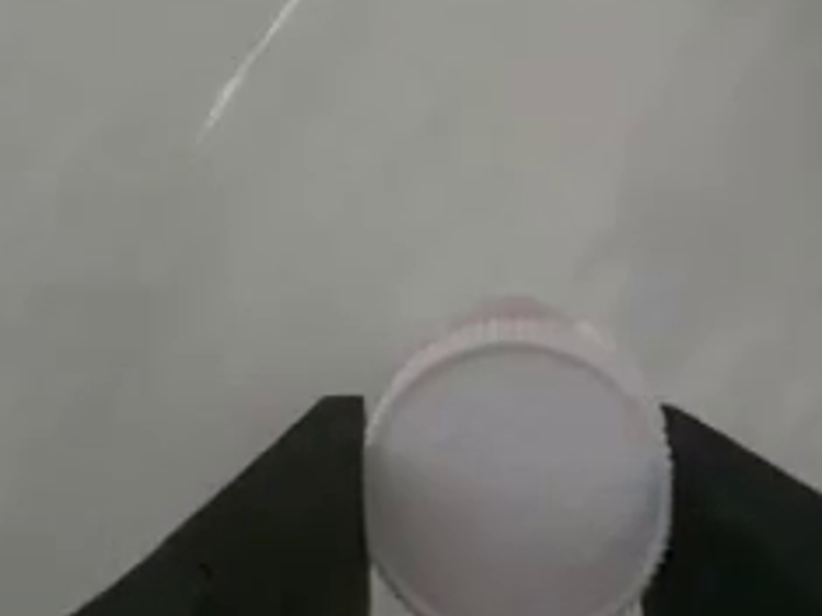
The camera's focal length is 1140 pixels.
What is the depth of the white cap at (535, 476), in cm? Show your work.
True size ≈ 2.5 cm
Opposite edges: (365, 476), (669, 476)
Size in pixels = 669 − 365 = 304 px
Distance = focal length × true size ÷ size in pixels = 1140 × 2.5 ÷ 304 = 9.4 cm
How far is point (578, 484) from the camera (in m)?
0.090
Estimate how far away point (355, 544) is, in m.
0.088
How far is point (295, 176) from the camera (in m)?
0.192
